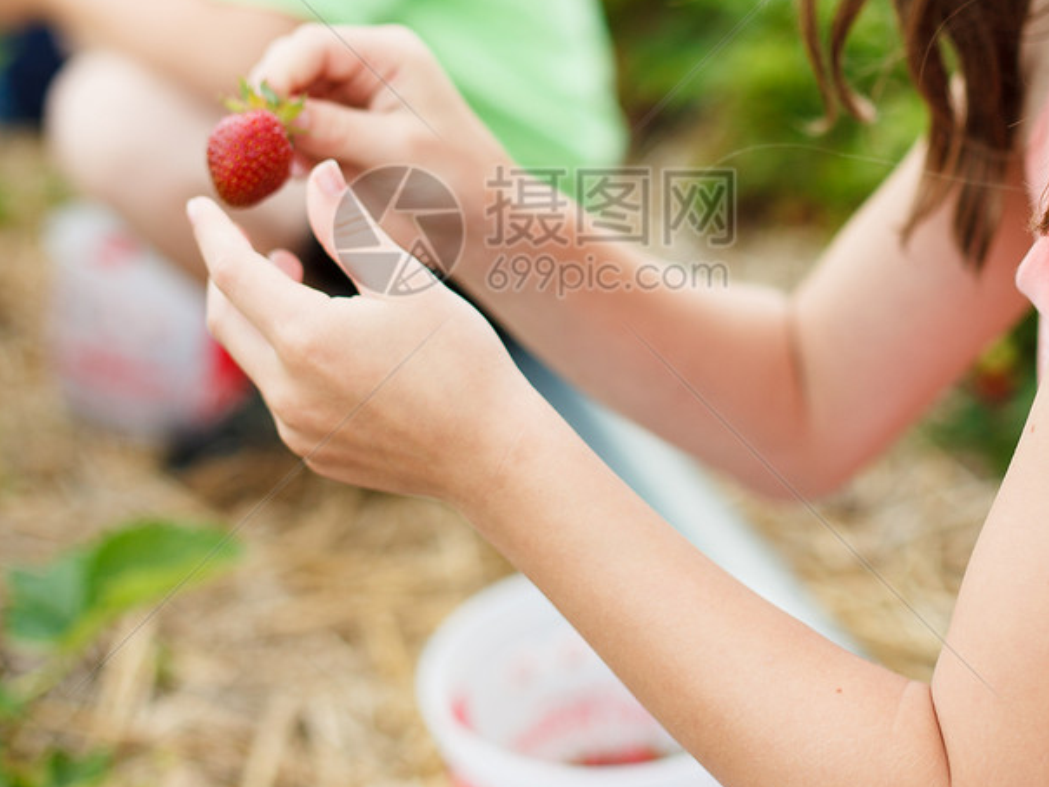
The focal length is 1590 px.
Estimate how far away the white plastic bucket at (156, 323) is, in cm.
194.0
